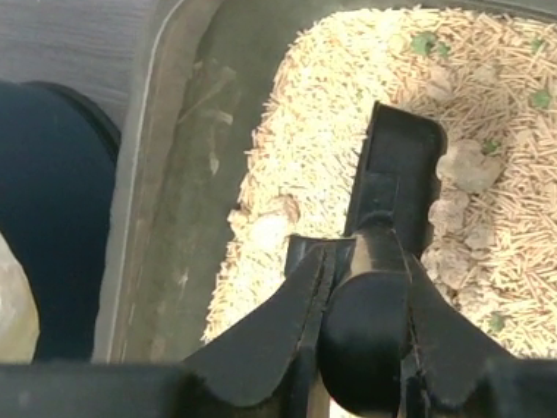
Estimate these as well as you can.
lens-to-spot at pixel (207, 27) distance - 289 mm
viewer distance to the spot at pixel (556, 110) - 249 mm
the spot at pixel (160, 50) depth - 248 mm
shallower of the spot at pixel (314, 167) and the spot at pixel (397, 159) - the spot at pixel (397, 159)
more distant: the spot at pixel (526, 339) or the spot at pixel (315, 214) - the spot at pixel (315, 214)
